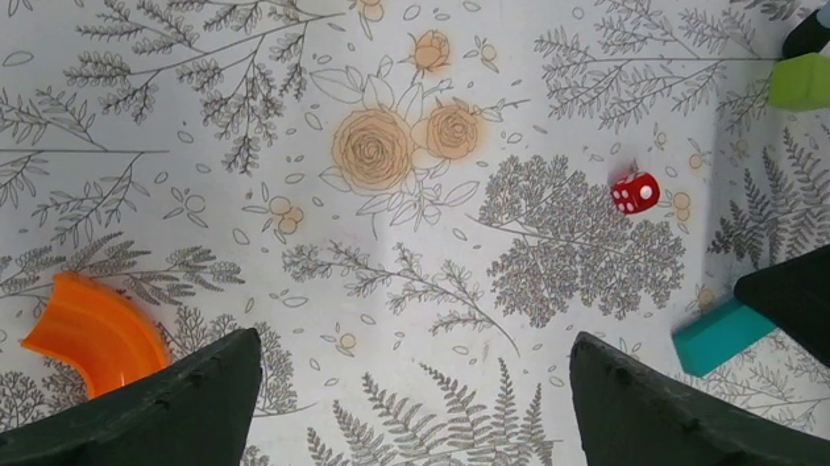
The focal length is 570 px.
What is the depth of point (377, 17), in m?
0.27
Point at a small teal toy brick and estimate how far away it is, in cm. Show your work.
Position in the image: (731, 325)
Endpoints: (707, 315), (734, 355)
Size in pixels = √((734 − 707)² + (355 − 315)²) = 48 px
True size ≈ 2.7 cm
Depth = focal length × true size / size in pixels = 570 × 2.7 / 48 = 32.1 cm
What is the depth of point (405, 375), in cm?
28.6
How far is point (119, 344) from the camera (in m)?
0.23
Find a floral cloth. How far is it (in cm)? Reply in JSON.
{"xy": [316, 163], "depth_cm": 26.5}
